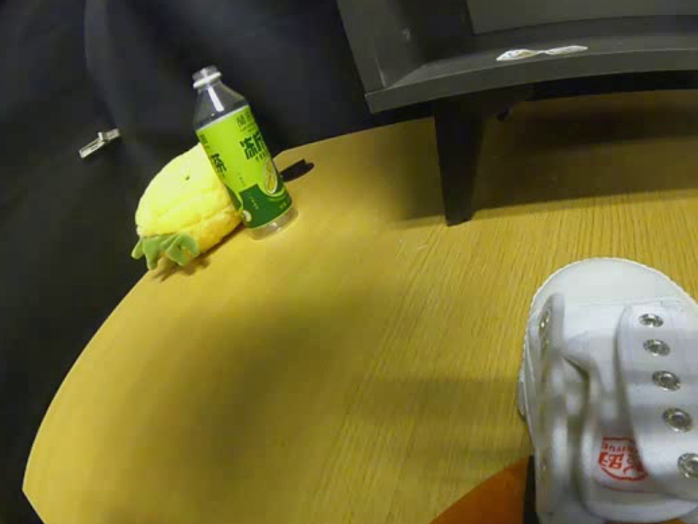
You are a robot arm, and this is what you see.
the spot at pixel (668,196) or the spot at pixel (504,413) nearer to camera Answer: It's the spot at pixel (504,413).
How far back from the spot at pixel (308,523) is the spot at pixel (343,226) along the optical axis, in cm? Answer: 22.2 centimetres, approximately.
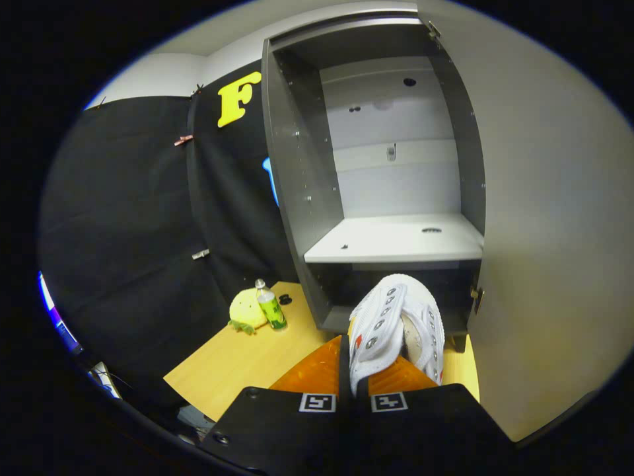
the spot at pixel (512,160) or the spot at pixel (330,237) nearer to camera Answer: It's the spot at pixel (512,160).
